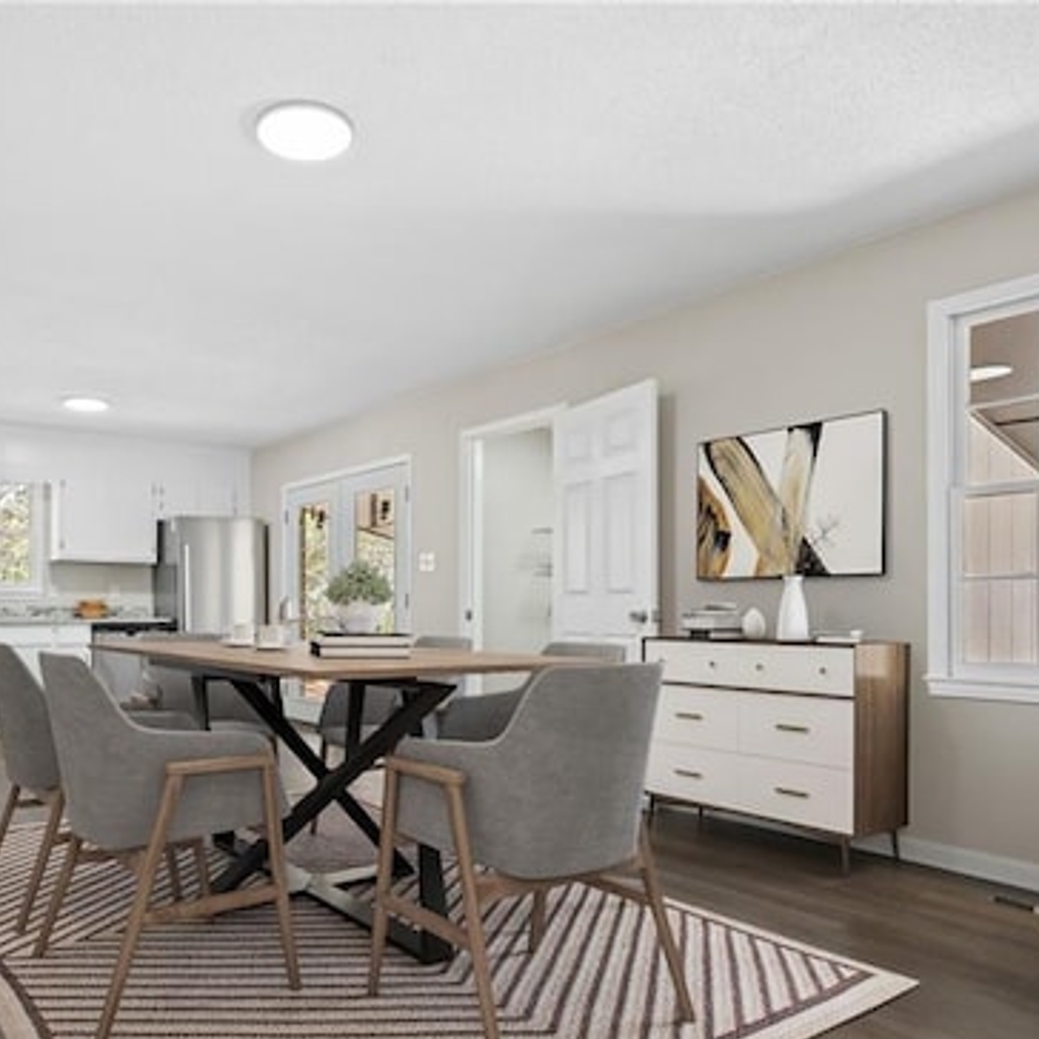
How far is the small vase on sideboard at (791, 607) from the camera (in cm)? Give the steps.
Edge pixels: (793, 574), (793, 642)
Real size ≈ 27.3 cm
Size in pixels = 642 − 574 = 68 px
Focal length ≈ 880 px
Distance = focal length × real size / size in pixels = 880 × 27.3 / 68 = 353.3 cm
